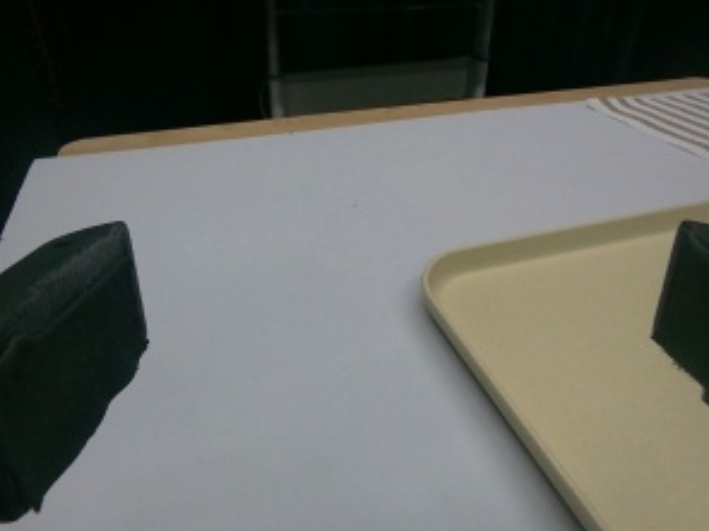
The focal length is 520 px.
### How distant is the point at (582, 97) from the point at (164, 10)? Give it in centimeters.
approx. 128.4 cm

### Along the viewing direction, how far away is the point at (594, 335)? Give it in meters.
approx. 0.236 m

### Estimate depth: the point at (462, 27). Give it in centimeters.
approx. 165.9 cm

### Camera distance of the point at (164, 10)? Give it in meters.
approx. 1.461 m

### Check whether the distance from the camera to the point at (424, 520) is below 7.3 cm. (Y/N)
N

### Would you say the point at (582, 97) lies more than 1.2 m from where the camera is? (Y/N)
N

